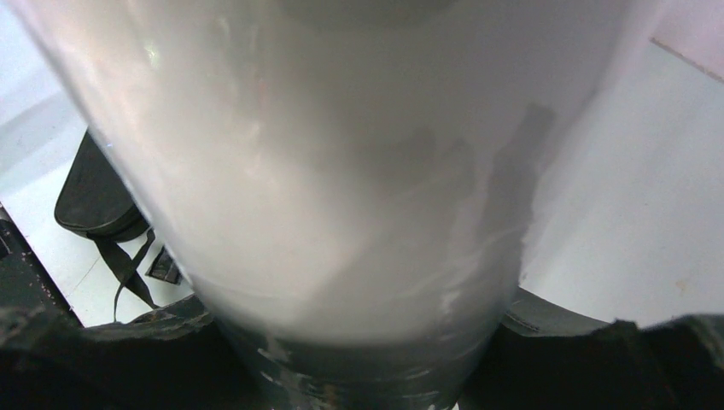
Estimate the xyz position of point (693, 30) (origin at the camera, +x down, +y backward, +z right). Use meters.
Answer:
(-0.218, -0.453, 0.408)

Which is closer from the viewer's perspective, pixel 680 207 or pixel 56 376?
pixel 56 376

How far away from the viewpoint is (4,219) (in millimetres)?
374

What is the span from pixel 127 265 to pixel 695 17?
688 mm

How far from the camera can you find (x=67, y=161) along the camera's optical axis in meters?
0.399

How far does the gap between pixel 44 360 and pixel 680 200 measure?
1.674 ft

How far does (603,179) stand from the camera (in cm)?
39.6

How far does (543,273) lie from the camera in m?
0.356

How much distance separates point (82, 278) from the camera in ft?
1.152

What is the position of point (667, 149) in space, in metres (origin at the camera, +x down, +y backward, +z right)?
(-0.064, -0.412, 0.343)

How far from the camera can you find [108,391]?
0.105 feet

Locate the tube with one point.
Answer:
[341,171]

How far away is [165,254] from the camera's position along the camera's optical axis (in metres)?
0.342

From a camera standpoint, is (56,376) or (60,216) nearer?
(56,376)

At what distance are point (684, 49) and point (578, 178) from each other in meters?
0.261

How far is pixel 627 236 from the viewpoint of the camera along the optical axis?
1.219 ft

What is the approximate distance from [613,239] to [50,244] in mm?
567

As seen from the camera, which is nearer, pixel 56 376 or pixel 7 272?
pixel 56 376
